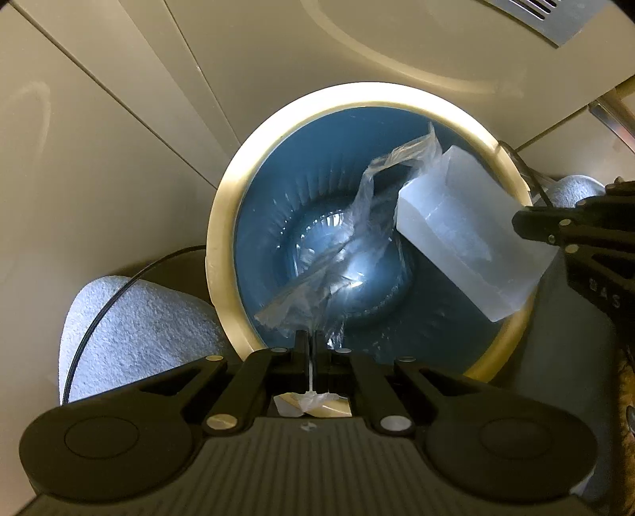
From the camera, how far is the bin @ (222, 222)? I'd say 20.7 centimetres.
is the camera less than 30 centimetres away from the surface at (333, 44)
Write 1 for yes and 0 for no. 1
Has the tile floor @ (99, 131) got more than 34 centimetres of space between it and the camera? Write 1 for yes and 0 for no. 0
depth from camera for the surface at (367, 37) It's roughly 18.4 centimetres from the lens.
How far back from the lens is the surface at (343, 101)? It's 20.1 centimetres away.
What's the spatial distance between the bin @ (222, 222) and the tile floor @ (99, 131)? The distance is about 15.6 centimetres.
